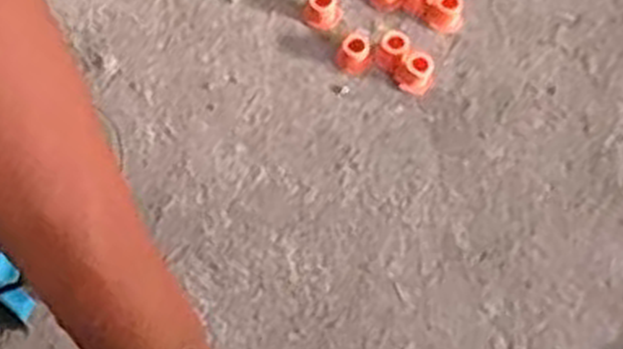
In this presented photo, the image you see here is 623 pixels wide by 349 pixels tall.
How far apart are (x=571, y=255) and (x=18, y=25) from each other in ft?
1.637

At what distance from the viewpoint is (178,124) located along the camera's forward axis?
2.455ft

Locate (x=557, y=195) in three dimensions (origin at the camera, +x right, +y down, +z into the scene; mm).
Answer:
(180, 16, 745)

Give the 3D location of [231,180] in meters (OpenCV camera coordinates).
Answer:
(-0.061, 0.005, 0.726)

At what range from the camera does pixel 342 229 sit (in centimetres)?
71.3

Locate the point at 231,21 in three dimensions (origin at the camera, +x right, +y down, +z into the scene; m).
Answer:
(-0.067, -0.126, 0.798)

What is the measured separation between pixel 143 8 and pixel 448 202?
0.295 metres

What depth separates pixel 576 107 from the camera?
2.568 feet

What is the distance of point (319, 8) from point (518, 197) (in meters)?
0.218

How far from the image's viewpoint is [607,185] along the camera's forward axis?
754 mm

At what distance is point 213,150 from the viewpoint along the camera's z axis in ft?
2.421

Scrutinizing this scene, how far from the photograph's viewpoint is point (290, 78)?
774 mm

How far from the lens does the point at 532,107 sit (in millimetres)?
782

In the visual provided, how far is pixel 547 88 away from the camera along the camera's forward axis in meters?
0.791

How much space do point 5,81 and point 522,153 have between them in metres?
0.507

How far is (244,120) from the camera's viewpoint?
751mm
